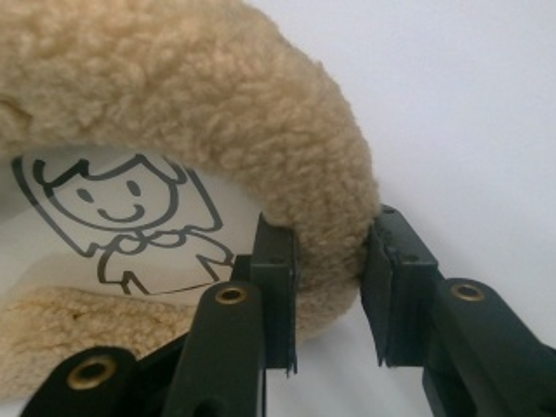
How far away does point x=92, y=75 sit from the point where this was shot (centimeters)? 6.9 cm.
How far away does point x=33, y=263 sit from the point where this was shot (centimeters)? 13.3 cm.
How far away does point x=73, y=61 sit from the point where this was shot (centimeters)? 6.8 cm.
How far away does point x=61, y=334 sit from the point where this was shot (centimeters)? 13.3 cm.
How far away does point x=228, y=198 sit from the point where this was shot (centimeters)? 11.9 cm.
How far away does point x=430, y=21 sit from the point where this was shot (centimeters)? 23.1 cm.
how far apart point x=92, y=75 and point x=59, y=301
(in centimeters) 10.1 cm.
